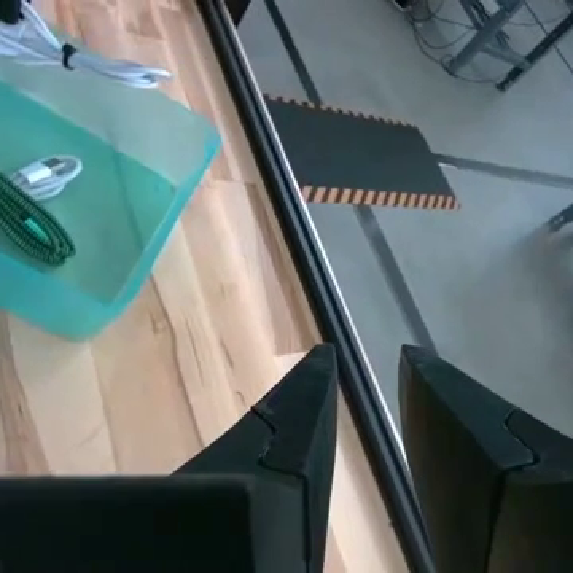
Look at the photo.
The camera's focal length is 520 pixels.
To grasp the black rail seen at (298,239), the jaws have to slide left.
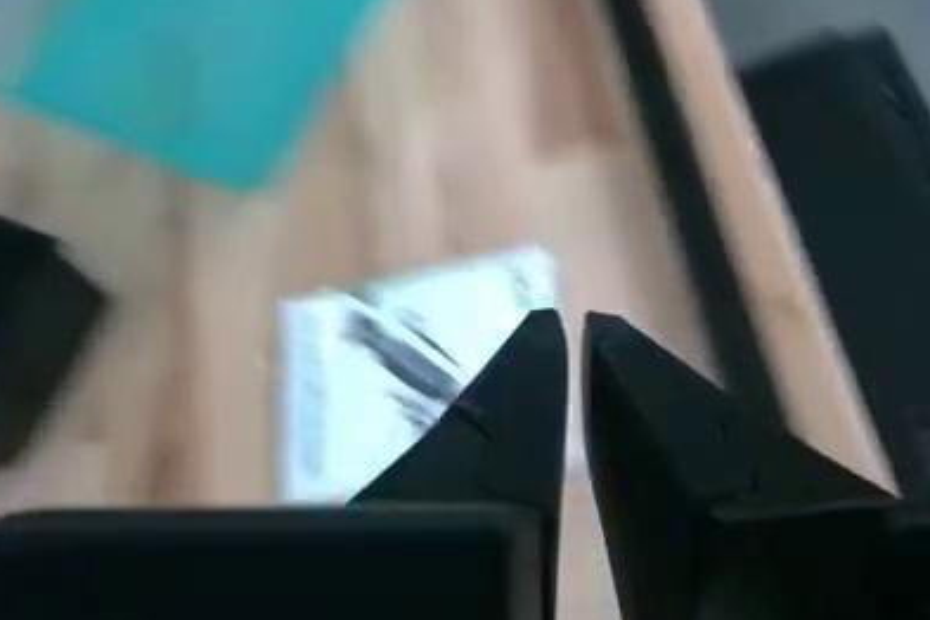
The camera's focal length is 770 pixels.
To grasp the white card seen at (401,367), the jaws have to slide left.
